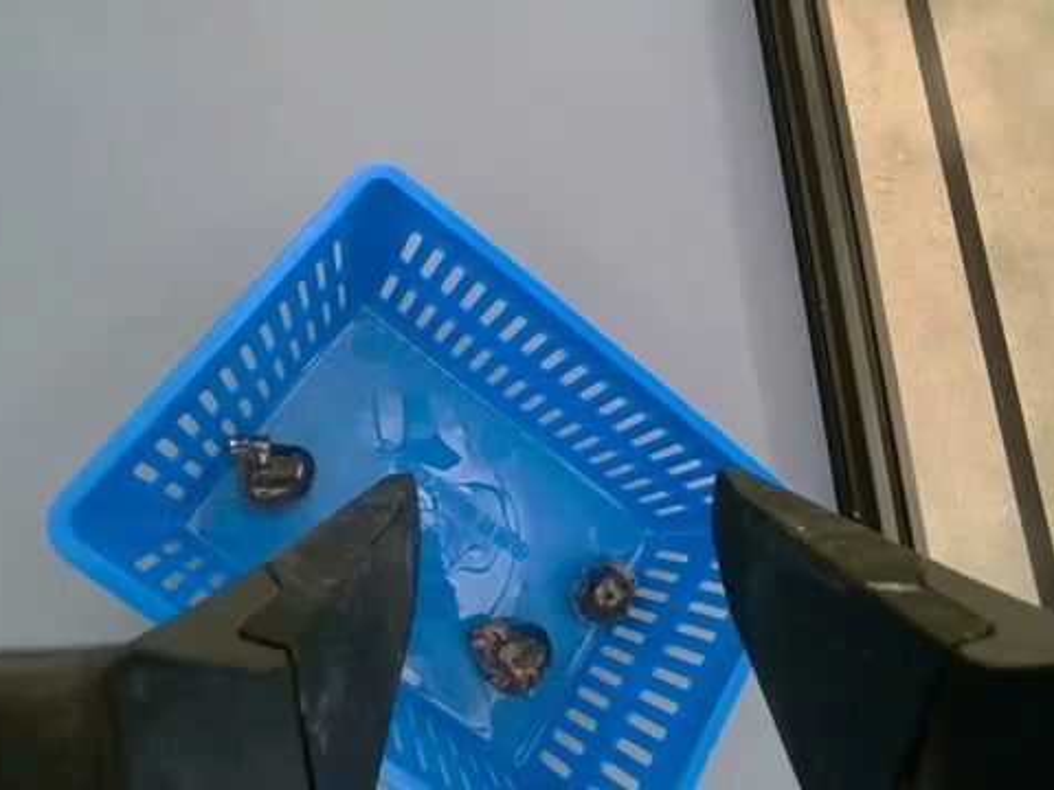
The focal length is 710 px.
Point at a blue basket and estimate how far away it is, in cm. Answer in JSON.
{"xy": [187, 472], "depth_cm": 17.8}
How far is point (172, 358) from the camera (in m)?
0.205
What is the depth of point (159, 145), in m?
0.215
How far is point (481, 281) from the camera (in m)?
0.187
